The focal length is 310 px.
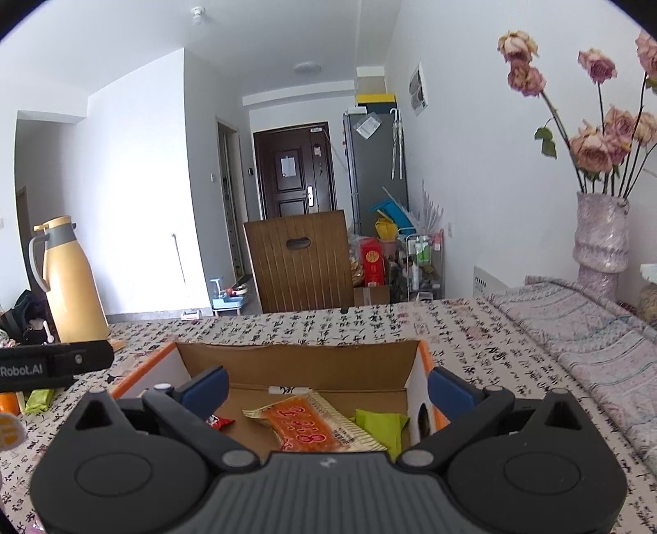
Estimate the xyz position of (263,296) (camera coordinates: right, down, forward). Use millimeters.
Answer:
(-245, -3, 1122)

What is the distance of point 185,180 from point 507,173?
245.9 centimetres

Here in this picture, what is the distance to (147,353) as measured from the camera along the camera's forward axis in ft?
1.635

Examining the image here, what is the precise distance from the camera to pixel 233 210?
3561mm

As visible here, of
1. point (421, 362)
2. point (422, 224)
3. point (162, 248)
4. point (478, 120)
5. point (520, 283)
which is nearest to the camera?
point (421, 362)

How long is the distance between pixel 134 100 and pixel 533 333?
337.9 centimetres

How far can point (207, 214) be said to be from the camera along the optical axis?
2.772m

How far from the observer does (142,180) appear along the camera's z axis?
2.326 m

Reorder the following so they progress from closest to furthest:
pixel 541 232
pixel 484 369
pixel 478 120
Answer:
pixel 484 369
pixel 541 232
pixel 478 120

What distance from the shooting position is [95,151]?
2192 mm

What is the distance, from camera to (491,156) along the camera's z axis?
103.8 cm

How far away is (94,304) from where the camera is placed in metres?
0.551

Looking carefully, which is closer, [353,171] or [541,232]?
[541,232]

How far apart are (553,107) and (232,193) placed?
12.353 ft

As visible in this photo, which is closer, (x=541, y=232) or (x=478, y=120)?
(x=541, y=232)

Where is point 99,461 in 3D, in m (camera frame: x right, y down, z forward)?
(-0.048, 0.034, 0.043)

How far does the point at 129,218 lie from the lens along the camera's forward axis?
8.007 feet

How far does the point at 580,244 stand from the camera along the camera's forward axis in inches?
17.42

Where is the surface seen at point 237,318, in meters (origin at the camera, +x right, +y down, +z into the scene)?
(-0.196, 0.046, 0.633)

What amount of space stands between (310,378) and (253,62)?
3631 millimetres

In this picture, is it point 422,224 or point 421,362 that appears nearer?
point 421,362

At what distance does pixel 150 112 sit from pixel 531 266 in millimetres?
3113

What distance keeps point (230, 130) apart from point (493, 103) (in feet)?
11.254
